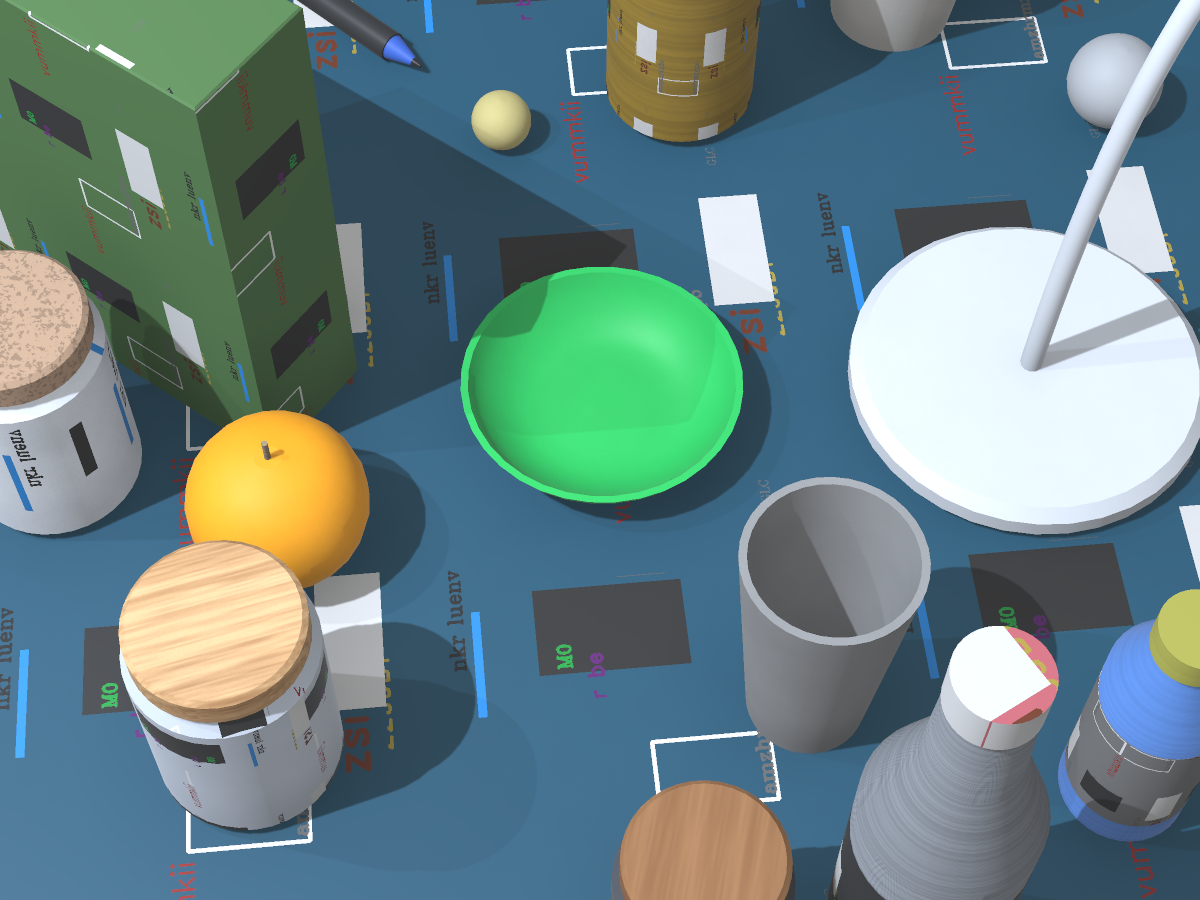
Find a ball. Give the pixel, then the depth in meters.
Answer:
(501, 120), 0.970 meters

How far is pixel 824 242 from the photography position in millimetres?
966

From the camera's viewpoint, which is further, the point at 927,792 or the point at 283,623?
the point at 283,623

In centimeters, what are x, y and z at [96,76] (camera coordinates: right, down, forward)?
(-17.1, -12.7, 74.1)

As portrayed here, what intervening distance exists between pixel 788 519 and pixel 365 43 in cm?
36.2

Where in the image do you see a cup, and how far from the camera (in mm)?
(827, 588), 822 mm

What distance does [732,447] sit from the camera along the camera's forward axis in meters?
0.909

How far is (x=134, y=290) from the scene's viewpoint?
33.81 inches

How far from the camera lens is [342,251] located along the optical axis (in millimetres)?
961

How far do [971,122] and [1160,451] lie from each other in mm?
198

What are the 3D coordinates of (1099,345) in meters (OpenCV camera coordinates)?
(0.210, -0.044, 0.916)

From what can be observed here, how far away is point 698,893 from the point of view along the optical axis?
699 mm

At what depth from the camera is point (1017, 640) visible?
605 mm

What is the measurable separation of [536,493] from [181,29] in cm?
25.5

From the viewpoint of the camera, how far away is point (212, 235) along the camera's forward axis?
77.8 centimetres

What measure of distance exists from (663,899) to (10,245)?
40.6 cm

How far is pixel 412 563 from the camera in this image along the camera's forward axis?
879 millimetres

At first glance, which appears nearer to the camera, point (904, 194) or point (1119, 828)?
point (1119, 828)
